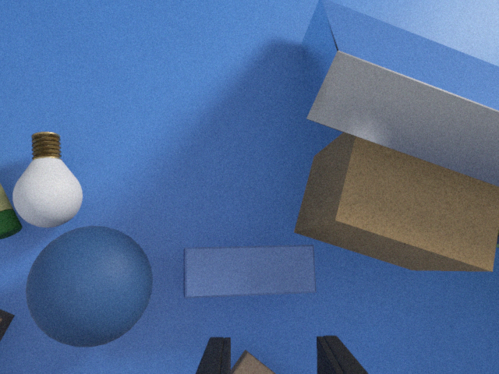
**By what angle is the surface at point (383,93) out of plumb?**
About 42°

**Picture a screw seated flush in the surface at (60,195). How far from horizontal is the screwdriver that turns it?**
About 54°

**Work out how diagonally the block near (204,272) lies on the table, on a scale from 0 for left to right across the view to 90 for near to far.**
About 2°

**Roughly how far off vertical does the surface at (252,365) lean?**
About 90°

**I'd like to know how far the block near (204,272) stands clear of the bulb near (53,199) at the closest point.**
About 7.0 cm

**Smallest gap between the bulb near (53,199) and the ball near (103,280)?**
About 1.1 cm

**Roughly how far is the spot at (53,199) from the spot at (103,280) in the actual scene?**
About 6.4 cm

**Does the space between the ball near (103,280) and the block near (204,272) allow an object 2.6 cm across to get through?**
No

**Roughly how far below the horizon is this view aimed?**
About 75°

